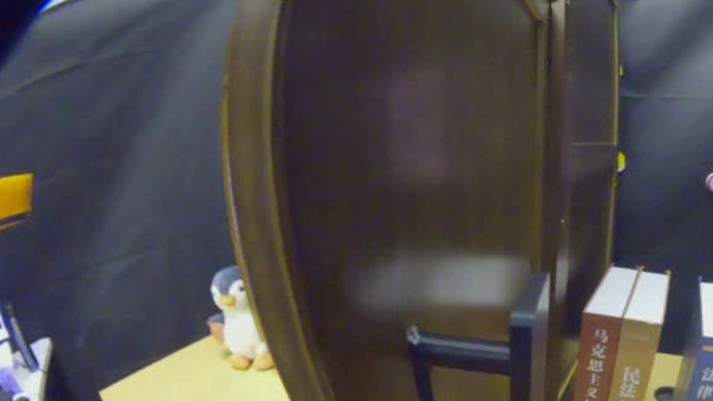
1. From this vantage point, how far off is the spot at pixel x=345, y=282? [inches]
4.9in
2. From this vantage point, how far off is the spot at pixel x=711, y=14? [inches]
19.4in
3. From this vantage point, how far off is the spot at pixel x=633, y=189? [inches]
24.9in
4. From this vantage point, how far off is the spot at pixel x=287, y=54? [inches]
4.0in
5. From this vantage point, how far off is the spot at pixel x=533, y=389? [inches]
3.5in
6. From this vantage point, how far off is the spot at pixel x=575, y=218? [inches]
13.5in
